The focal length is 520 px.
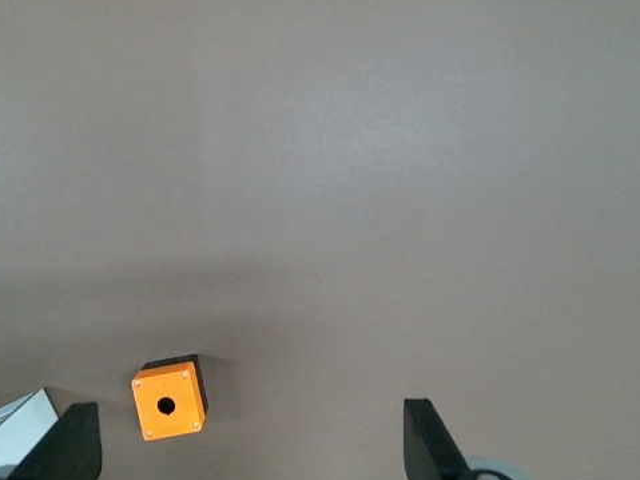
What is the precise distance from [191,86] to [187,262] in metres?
0.224

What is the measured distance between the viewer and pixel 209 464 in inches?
27.22

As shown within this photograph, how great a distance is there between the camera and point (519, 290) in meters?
0.689

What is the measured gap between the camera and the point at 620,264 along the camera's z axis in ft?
2.274

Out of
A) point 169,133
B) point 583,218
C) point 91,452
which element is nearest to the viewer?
point 91,452

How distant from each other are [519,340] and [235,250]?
38.8 cm

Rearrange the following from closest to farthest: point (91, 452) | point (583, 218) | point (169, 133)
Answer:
point (91, 452)
point (169, 133)
point (583, 218)

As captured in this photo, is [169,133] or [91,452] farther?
[169,133]

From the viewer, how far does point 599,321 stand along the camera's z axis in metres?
0.700

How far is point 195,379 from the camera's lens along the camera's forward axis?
63.8 cm

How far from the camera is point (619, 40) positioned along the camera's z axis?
66.1 cm

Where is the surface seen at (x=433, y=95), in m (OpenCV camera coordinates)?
(0.142, -0.182, 0.655)

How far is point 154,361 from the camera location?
671 mm

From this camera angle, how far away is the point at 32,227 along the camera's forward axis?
2.107 feet

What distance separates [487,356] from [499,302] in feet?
0.238

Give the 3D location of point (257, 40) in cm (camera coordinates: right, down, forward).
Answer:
(-7.9, -24.9, 63.4)

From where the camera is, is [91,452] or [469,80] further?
[469,80]

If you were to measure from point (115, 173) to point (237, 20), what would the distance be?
0.807ft

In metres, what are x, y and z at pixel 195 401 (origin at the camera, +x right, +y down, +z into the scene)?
(-0.150, 0.194, 0.619)

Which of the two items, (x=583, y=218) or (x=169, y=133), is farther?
(x=583, y=218)

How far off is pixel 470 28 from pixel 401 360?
432 mm

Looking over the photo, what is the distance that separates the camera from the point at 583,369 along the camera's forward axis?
2.317 ft

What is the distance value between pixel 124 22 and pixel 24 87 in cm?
15.3
